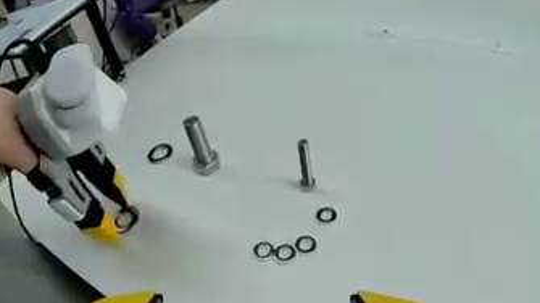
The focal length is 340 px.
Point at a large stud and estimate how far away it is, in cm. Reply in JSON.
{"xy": [200, 144], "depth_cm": 37.0}
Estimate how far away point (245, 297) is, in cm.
26.6
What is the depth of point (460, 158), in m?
0.32
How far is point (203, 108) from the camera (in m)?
0.50
